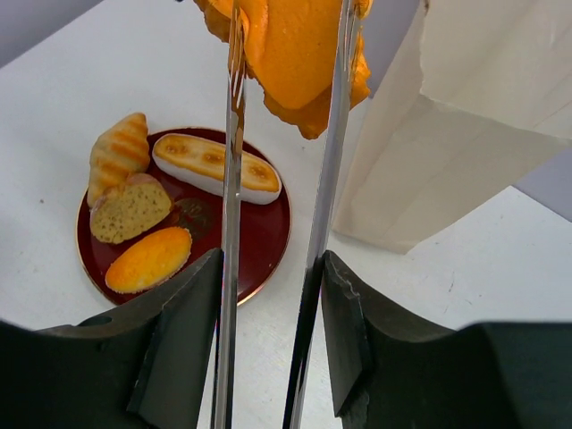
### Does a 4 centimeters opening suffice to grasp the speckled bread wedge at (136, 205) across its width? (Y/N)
N

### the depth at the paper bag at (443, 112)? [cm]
26.7 centimeters, roughly.

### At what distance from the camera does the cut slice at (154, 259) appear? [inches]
Looks like 17.4 inches.

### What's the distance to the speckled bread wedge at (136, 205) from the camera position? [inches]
Maybe 18.9 inches.

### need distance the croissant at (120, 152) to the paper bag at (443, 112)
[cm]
It comes to 40.1 centimeters.

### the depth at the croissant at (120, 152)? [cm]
Its depth is about 47.1 centimeters.

